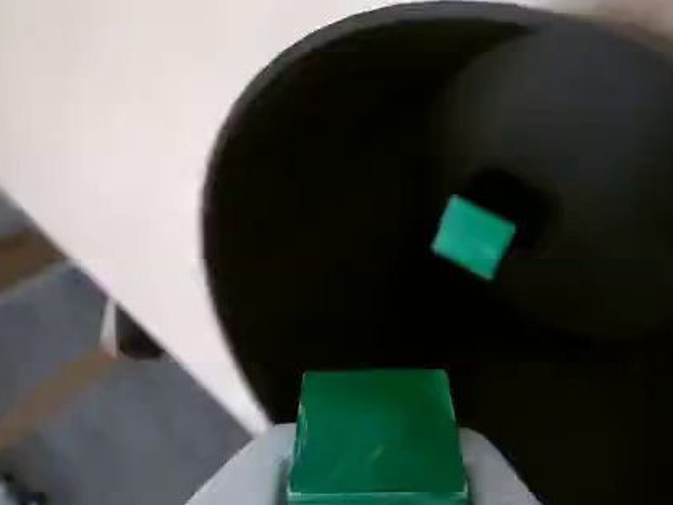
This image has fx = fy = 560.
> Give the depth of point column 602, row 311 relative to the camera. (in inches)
Roughly 7.3 in.
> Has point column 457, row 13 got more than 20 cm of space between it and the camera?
no
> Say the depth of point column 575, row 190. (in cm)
That's 17.4 cm.
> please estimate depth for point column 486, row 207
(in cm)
Estimated at 19.1 cm.
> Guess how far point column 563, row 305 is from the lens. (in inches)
Somewhere near 7.5 in.
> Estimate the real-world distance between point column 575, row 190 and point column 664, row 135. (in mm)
Roughly 27 mm in a straight line.
